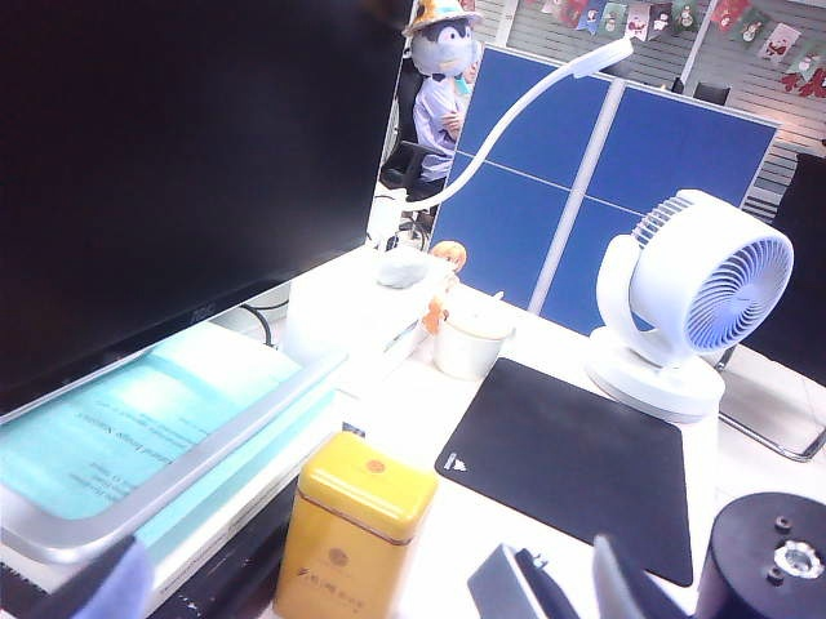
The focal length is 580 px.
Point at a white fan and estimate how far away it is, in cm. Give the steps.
Location: (689, 302)
Edges: (620, 402), (731, 206)
Span in the image = √((731 − 620)² + (402 − 206)²) = 225 px
True span ≈ 30.9 cm
Distance from the camera = focal length × true span ÷ span in the image = 580 × 30.9 ÷ 225 = 79.7 cm
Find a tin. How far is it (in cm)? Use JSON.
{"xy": [355, 521], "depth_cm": 37.4}
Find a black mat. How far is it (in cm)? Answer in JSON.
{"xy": [574, 458], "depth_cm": 69.6}
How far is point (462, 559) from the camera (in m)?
0.52
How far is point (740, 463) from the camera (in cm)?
236.3
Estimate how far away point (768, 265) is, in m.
0.78
